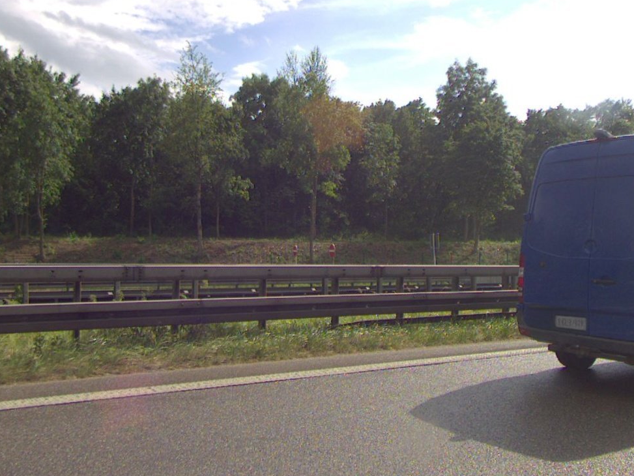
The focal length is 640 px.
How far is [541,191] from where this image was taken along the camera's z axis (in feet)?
23.1

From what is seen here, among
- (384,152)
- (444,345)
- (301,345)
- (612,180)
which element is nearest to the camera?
(612,180)

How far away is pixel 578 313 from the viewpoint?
6646 millimetres

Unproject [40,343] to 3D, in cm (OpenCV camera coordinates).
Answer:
(-352, 129, 787)

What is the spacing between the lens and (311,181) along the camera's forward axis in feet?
206

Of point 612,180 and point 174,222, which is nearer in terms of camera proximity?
point 612,180

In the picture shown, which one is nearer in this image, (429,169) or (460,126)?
(460,126)

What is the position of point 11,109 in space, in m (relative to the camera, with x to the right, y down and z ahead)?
(-23.56, -9.56, 47.64)

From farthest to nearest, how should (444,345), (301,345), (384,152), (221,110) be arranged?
(384,152), (221,110), (444,345), (301,345)

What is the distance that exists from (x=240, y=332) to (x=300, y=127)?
44787mm

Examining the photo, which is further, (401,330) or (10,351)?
(401,330)

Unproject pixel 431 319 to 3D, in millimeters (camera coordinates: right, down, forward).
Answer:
(1836, 1280, 10644)

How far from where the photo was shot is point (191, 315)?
8.08 metres

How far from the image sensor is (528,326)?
23.3ft

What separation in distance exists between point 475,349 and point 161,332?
171 inches

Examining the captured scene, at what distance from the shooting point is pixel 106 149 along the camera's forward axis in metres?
64.1

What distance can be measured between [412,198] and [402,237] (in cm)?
1933

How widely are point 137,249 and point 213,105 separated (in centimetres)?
1449

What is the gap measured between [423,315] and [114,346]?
5.27 m

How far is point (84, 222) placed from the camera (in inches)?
2744

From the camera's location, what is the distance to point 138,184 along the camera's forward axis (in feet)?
216

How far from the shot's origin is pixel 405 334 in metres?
9.73

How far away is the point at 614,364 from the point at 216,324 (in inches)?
191
